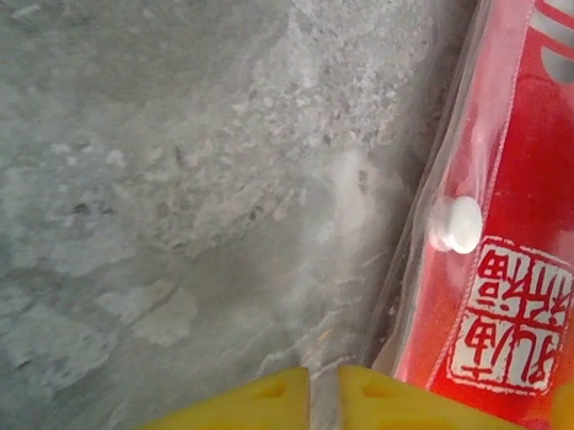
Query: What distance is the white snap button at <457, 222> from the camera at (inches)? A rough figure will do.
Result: 4 in
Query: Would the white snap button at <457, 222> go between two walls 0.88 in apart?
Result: yes
